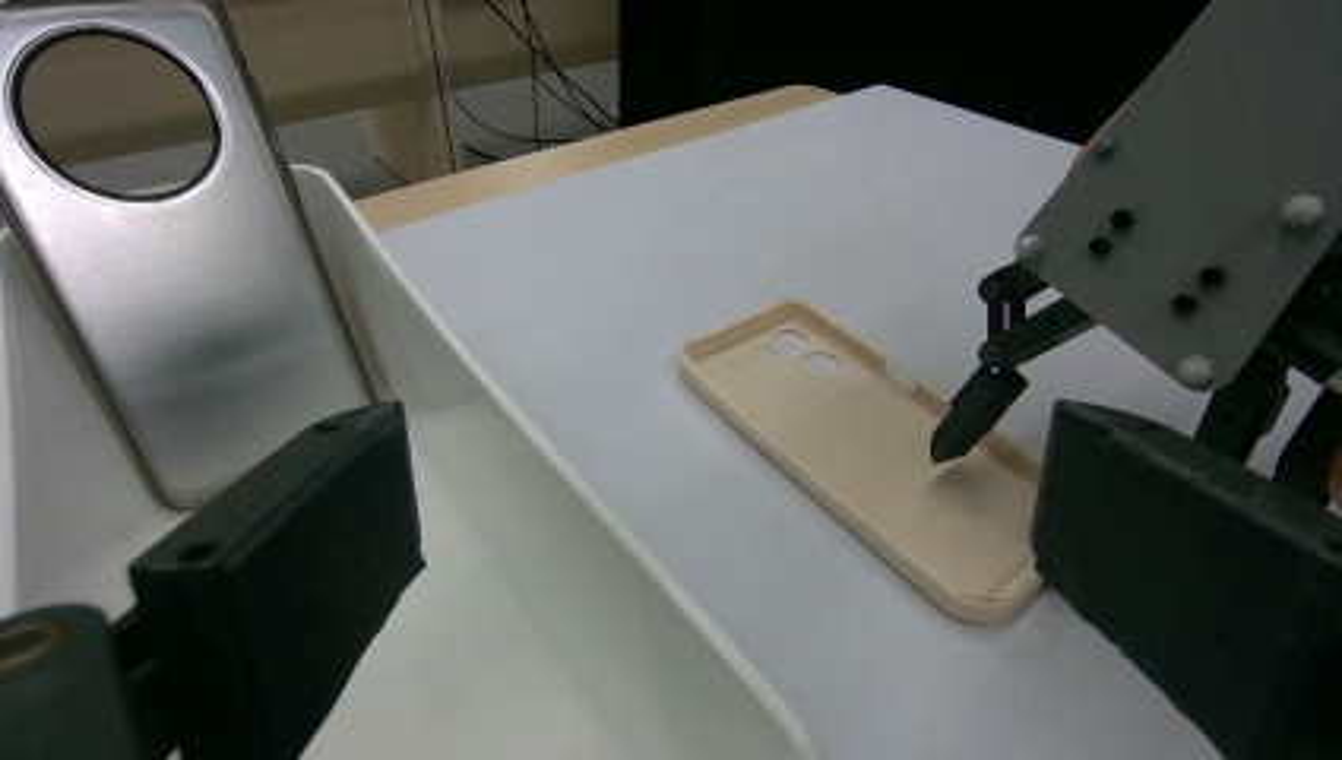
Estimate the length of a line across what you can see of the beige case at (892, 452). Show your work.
True span: about 17.3 cm
Opposite edges: (744, 324), (1039, 579)
Span in pixels = sqrt((1039 - 744)^2 + (579 - 324)^2) = 390 px
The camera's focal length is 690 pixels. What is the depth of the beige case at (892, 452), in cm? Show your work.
Depth = focal length * true span / span in pixels = 690 * 17.3 / 390 = 30.6 cm
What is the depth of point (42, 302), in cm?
21.4
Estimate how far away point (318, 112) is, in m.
1.489
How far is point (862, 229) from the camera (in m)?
0.440
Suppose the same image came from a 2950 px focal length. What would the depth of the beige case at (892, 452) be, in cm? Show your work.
Depth = focal length * true span / span in pixels = 2950 * 17.3 / 390 = 130.9 cm
